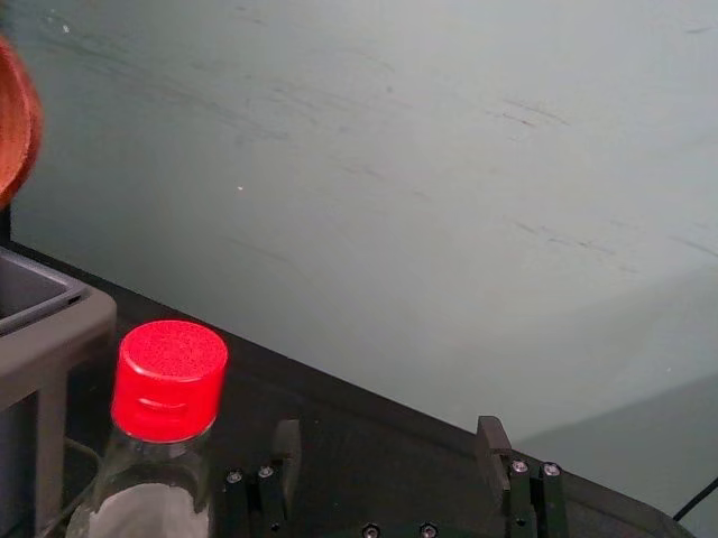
Is the breadth of the red cap at (x=171, y=364) smaller than 1.4 centimeters? Write 1 for yes and 0 for no.
0
